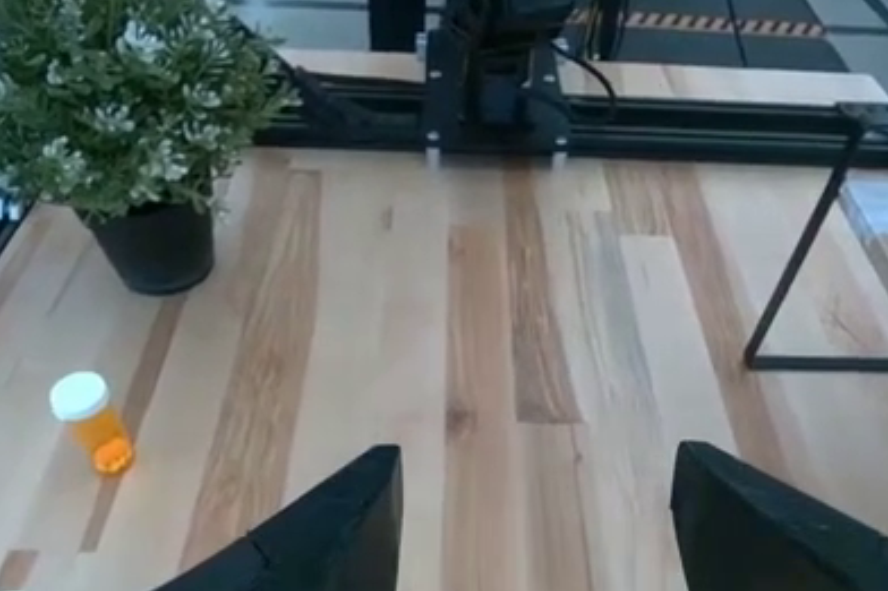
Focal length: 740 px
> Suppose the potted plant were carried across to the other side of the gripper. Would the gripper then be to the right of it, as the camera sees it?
no
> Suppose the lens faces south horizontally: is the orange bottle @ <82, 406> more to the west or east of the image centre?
east
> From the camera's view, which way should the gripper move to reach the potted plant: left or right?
left
